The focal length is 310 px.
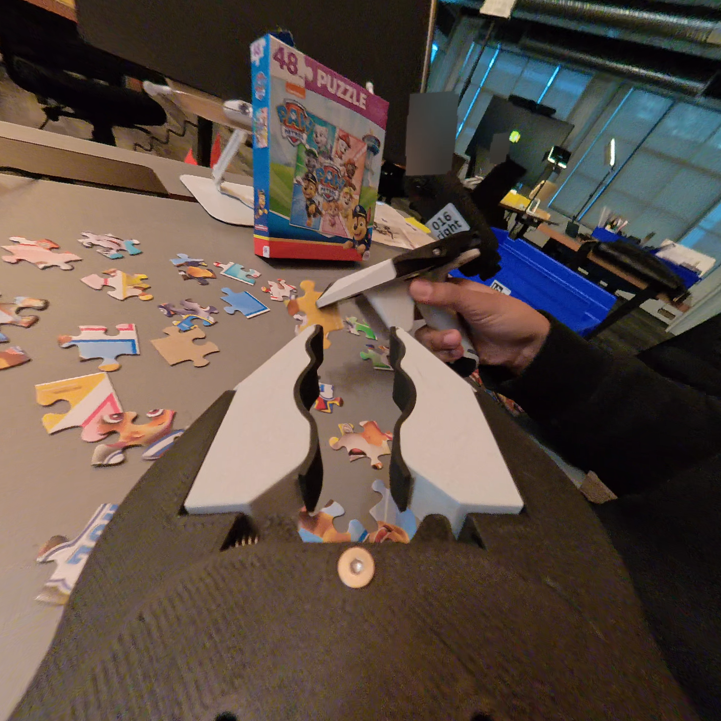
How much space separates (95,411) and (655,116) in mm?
7888

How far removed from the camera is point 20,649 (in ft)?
0.379

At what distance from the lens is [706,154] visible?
15.047 ft

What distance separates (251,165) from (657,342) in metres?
5.670

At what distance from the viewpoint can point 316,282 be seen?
0.412 m

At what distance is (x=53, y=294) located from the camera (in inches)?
9.36

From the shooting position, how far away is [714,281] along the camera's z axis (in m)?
4.609

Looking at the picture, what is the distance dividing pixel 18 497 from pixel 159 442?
0.059m

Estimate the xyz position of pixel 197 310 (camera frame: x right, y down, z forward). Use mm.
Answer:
(-152, -47, 286)

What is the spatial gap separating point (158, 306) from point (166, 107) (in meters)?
4.605

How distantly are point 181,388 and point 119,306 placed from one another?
0.334ft

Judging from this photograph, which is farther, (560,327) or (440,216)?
(440,216)

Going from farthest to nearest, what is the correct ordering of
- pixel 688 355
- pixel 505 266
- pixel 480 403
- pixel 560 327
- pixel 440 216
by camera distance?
1. pixel 688 355
2. pixel 505 266
3. pixel 440 216
4. pixel 560 327
5. pixel 480 403

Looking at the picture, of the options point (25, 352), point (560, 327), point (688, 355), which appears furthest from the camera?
point (688, 355)

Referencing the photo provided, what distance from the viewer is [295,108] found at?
340mm

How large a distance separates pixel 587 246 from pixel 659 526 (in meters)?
1.673

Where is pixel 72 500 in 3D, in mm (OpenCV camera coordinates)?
(-143, 70, 153)

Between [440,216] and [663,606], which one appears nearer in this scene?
[663,606]

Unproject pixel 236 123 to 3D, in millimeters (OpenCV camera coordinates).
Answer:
(-147, -282, 363)

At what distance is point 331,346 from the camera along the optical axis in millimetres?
324

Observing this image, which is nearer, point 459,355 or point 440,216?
point 459,355

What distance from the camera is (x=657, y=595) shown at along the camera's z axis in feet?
0.590

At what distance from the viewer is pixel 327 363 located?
0.988 ft
